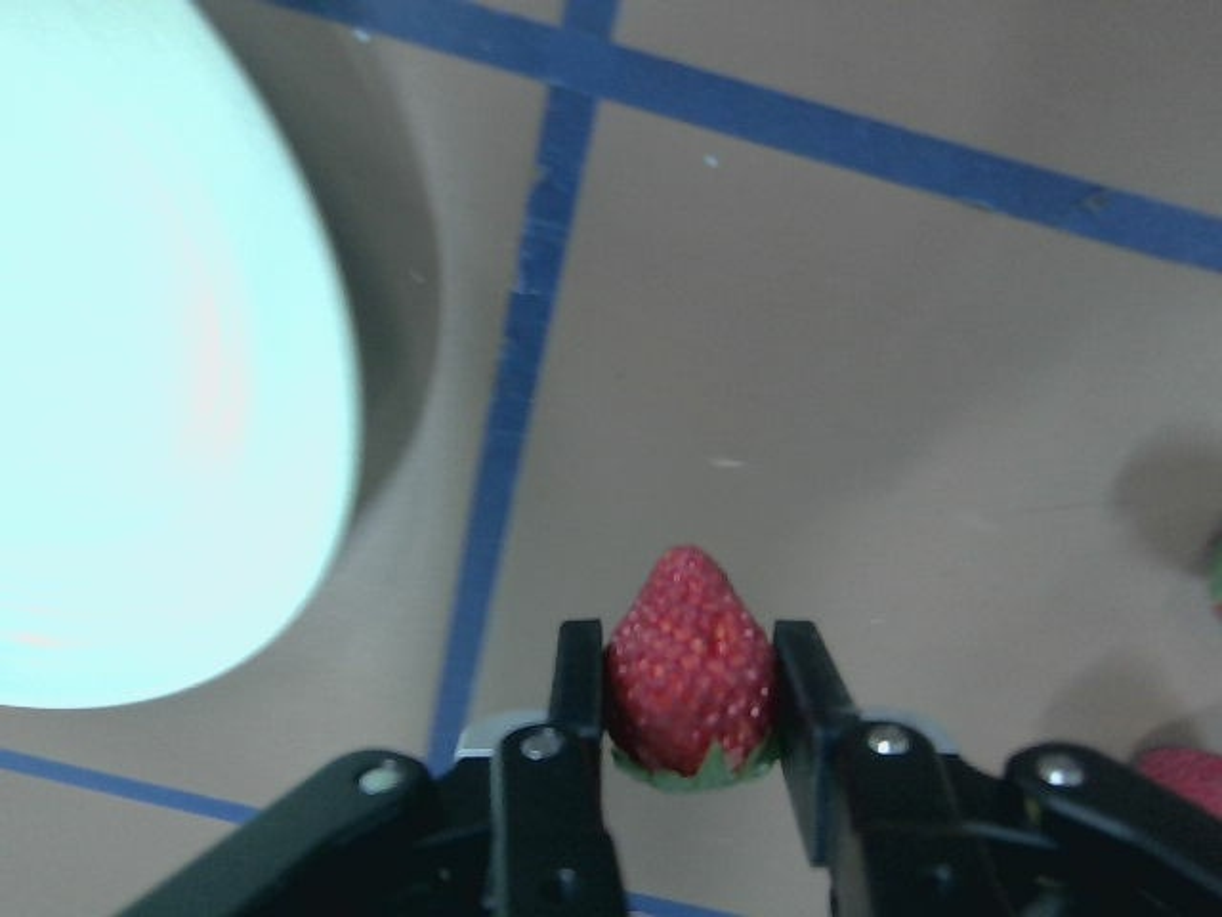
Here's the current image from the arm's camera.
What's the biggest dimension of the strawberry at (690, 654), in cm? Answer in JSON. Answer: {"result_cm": 3.9}
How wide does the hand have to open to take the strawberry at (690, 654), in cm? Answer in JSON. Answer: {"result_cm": 2.6}
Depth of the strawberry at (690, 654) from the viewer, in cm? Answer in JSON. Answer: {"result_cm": 13.6}
